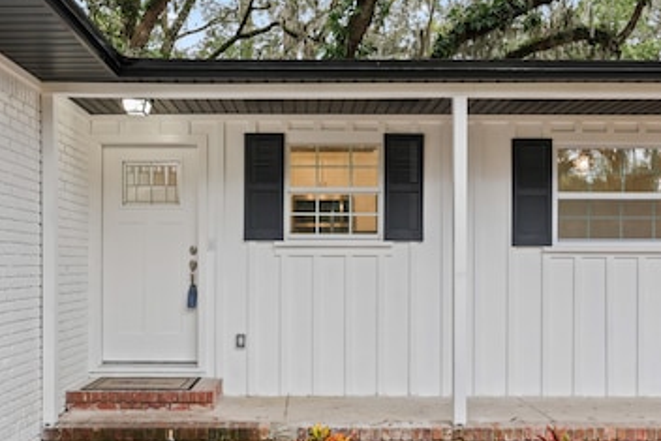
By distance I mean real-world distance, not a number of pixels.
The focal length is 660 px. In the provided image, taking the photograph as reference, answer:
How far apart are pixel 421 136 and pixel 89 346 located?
3.32 meters

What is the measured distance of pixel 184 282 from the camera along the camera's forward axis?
5.65 meters

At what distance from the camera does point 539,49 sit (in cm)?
983

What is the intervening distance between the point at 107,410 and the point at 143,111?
226cm

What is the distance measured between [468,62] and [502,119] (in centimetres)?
127

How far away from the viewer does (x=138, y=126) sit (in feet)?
18.8

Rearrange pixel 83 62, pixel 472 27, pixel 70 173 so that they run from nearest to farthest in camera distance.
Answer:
pixel 83 62, pixel 70 173, pixel 472 27

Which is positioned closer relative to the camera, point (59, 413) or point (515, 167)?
point (59, 413)

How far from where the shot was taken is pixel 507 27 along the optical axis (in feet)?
30.4

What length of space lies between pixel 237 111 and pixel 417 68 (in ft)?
5.52

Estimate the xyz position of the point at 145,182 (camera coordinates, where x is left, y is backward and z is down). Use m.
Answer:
(1.59, -5.78, -0.31)

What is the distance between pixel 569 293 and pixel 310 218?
2288 mm

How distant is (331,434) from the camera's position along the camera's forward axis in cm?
428

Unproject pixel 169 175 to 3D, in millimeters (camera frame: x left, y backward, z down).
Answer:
(1382, -5776, -377)

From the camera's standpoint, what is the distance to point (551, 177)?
18.6 feet

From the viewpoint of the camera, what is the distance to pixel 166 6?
9.72 meters

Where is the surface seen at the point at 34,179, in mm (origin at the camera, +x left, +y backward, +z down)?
(2062, -4674, -279)

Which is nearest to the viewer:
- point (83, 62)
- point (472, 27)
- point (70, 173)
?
point (83, 62)

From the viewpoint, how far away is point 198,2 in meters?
11.1

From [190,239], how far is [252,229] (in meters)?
0.55

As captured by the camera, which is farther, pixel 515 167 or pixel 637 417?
pixel 515 167

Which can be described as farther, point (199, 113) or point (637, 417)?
point (199, 113)

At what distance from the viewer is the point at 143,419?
465cm
